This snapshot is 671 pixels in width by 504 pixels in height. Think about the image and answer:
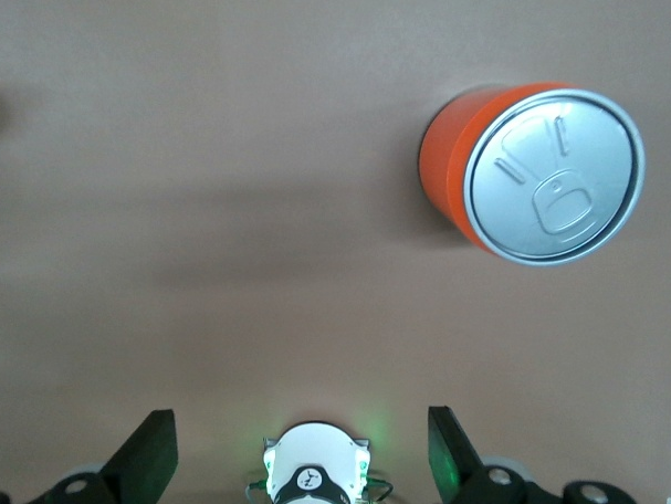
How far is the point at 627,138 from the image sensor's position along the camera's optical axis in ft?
1.265

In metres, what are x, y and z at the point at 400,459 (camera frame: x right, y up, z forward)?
(0.117, -0.371, 0.758)

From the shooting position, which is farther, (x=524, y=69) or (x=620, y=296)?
(x=620, y=296)

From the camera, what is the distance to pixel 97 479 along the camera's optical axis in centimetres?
10.4

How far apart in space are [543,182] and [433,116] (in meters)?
0.224

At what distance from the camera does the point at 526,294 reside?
0.653 m

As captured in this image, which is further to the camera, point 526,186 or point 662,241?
point 662,241

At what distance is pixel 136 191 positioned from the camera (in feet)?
2.020

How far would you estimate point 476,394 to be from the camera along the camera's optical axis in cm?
71.0

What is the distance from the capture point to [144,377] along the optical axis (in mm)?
715

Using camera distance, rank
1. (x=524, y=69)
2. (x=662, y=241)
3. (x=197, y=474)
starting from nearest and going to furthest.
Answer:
(x=524, y=69)
(x=662, y=241)
(x=197, y=474)

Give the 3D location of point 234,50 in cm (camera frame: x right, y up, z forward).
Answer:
(-13.1, 26.2, 55.6)

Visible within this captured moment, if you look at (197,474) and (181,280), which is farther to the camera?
(197,474)

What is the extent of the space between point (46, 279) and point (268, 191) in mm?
383

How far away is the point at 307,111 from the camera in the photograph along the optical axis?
0.578 meters

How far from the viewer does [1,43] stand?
0.558 m

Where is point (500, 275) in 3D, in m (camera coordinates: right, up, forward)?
(0.248, -0.036, 0.645)

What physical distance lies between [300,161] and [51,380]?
1.884ft

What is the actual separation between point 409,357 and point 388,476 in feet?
0.830

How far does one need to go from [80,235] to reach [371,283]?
1.469ft

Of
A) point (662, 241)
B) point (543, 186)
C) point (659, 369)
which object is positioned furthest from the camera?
point (659, 369)

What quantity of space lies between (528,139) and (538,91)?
0.042 m

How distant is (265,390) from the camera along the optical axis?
71.9 cm
